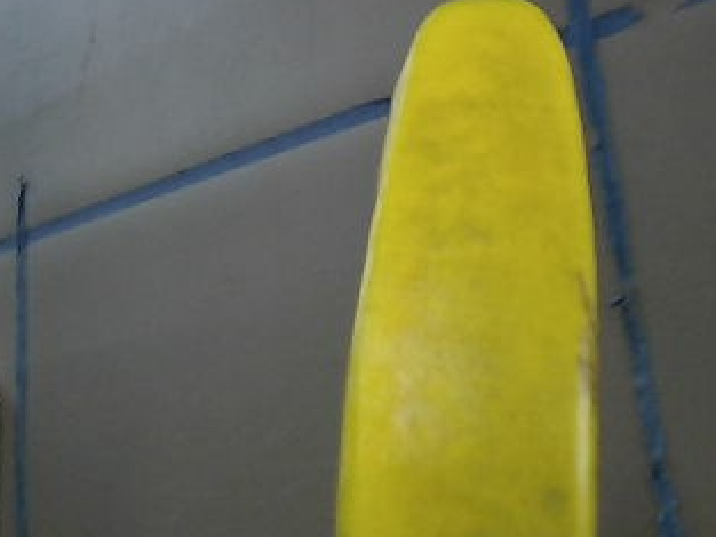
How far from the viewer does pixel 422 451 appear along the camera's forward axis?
0.129 meters

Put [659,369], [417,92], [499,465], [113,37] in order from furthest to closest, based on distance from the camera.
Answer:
[113,37], [659,369], [417,92], [499,465]

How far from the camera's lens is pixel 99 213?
62.4 cm

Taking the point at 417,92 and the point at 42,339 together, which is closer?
the point at 417,92

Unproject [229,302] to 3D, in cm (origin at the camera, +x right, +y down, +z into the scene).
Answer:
(-6.5, 1.7, 54.5)

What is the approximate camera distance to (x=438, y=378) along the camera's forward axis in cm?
13.2

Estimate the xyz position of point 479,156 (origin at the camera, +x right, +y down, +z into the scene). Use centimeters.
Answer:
(1.7, -1.6, 14.7)

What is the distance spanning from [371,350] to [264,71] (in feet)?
1.398

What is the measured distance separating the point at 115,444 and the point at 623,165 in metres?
0.326

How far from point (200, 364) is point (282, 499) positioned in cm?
8.7

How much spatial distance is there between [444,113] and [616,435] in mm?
279

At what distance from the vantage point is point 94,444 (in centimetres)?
60.2

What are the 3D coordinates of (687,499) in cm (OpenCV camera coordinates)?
(11.7, 8.1, 38.5)

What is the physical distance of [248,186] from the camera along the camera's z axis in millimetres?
545

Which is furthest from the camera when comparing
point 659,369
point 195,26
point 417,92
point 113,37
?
point 113,37

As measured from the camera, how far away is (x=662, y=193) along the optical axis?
400 millimetres

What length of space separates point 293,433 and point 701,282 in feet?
0.687

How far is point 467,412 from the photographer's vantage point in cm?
12.9

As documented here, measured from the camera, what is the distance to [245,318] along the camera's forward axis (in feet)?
1.759

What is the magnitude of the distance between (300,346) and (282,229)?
5.9 cm

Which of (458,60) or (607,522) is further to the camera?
(607,522)

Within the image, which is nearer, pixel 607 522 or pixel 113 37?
pixel 607 522

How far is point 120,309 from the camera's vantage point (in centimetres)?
60.2
